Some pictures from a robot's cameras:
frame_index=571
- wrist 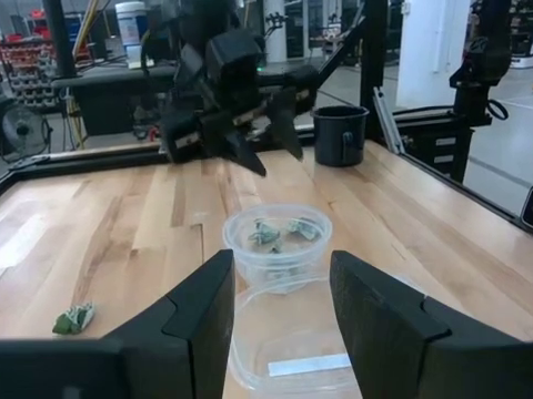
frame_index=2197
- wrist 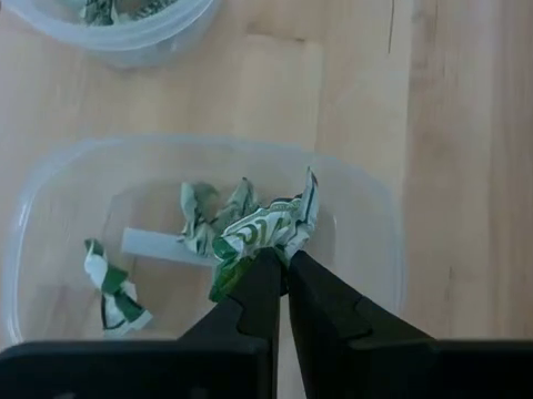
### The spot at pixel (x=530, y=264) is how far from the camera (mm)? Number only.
203

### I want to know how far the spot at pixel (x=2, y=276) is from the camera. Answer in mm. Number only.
177

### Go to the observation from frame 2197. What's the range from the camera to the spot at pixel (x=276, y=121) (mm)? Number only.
204

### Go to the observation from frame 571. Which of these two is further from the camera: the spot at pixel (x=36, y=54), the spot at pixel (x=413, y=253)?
spot at pixel (x=36, y=54)

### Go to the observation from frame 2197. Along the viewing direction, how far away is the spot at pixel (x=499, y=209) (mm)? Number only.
206

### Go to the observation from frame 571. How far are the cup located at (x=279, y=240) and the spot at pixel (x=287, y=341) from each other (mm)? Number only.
134

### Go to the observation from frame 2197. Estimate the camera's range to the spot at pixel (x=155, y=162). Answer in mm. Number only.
193

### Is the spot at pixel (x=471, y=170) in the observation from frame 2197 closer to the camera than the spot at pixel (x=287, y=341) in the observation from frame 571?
Yes.

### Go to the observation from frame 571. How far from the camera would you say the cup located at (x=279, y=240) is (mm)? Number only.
412

